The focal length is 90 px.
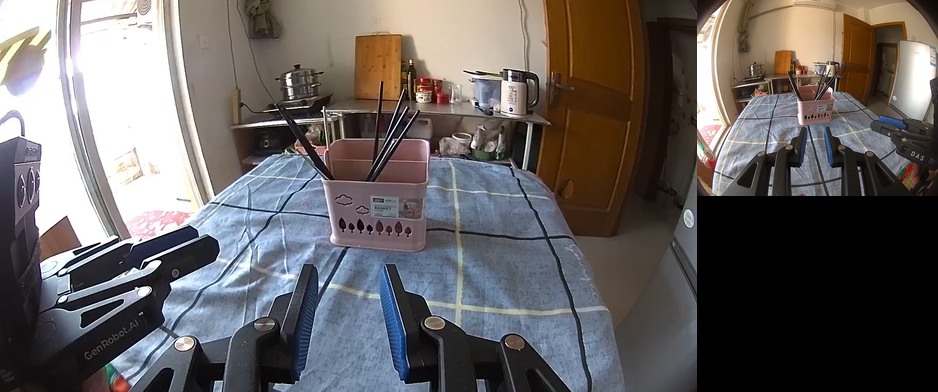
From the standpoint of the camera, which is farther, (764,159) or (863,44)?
(863,44)

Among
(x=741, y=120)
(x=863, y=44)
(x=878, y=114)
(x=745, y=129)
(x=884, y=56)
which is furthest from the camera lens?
(x=884, y=56)

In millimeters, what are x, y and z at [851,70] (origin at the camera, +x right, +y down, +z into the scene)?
(623, -633, 1499)

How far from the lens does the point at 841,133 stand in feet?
1.13

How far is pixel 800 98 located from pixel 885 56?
12.728 feet

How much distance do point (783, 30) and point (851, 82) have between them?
162.5cm

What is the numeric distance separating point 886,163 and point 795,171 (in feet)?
0.94

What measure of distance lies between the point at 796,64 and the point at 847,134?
5.263ft

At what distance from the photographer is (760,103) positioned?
0.52 m

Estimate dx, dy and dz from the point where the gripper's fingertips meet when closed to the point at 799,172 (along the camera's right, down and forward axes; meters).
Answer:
(-0.044, 0.143, 0.066)

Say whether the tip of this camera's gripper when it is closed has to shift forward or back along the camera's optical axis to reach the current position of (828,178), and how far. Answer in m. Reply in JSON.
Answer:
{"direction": "forward", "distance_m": 0.053}

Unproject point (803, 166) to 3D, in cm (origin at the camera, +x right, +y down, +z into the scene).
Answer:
(-3.6, 16.9, 21.4)

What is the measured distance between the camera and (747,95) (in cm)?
123.1

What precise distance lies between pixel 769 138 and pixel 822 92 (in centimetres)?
26.0

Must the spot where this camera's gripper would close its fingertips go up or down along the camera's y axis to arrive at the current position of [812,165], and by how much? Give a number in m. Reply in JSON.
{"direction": "down", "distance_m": 0.132}

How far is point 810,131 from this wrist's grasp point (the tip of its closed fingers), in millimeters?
227

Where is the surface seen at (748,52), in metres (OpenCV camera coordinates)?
(-1.293, -1.008, 1.197)

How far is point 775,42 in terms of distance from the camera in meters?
1.29

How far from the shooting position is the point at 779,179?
0.139 feet

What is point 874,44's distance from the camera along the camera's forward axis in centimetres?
131.3

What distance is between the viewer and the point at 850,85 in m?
1.64

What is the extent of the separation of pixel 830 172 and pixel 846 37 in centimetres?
173.6

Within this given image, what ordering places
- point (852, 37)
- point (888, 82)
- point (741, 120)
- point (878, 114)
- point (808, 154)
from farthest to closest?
point (888, 82) → point (878, 114) → point (852, 37) → point (741, 120) → point (808, 154)

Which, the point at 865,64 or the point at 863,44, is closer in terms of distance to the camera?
the point at 863,44

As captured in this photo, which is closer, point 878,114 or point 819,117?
point 819,117

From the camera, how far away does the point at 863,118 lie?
42.8 centimetres

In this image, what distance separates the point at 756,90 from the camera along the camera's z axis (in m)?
1.22
